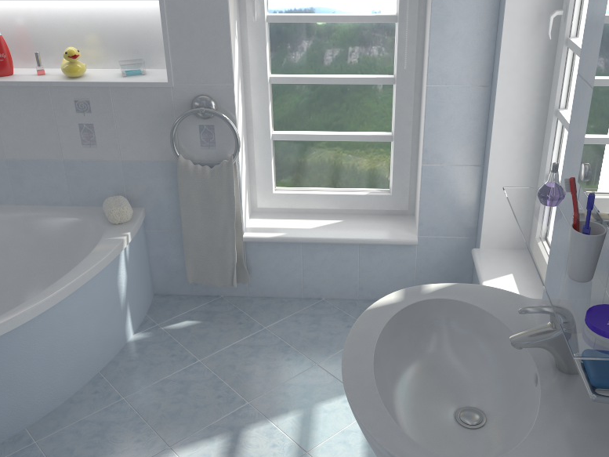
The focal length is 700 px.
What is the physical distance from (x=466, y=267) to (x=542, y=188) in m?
1.62

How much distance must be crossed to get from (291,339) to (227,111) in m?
0.98

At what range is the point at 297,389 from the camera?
2.64 metres

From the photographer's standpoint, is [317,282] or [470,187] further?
[317,282]

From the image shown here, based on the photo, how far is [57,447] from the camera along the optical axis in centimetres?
241

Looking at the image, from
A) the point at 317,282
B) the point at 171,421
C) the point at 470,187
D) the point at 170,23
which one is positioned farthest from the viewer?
the point at 317,282

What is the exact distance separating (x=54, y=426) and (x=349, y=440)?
3.45 ft

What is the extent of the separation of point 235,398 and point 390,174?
119cm

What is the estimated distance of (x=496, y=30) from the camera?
2578mm

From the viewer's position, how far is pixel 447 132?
109 inches

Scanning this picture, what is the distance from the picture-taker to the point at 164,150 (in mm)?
2921

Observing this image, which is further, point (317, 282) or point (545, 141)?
point (317, 282)

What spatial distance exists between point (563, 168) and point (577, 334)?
713 millimetres

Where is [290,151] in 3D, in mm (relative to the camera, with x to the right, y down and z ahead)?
(-62, -342, 3091)

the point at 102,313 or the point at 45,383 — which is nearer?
the point at 45,383

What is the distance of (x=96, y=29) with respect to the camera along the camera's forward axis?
2.90 m

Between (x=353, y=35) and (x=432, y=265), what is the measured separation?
41.2 inches

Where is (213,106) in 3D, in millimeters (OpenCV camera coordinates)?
(-366, -489, 2799)

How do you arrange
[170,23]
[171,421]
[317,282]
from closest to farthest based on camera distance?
1. [171,421]
2. [170,23]
3. [317,282]

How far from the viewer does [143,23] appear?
2874 mm

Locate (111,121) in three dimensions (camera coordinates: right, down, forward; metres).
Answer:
(-0.79, -0.44, 2.88)

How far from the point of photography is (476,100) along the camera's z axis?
2.71 metres

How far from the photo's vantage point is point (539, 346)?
4.49ft
